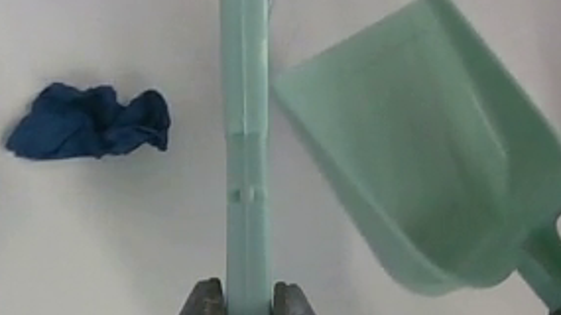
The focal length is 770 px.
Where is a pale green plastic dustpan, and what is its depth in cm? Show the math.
Location: (426, 166)
Opposite edges: (361, 29), (514, 272)
Size in pixels = √((514 - 361)² + (272 - 29)²) = 287 px
True size ≈ 13.7 cm
Distance = focal length × true size / size in pixels = 770 × 13.7 / 287 = 36.8 cm
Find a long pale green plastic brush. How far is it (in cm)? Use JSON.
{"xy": [247, 28], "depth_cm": 15.5}
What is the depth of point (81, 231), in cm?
40.7
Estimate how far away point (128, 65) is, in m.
0.445
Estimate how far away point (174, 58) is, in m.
0.459
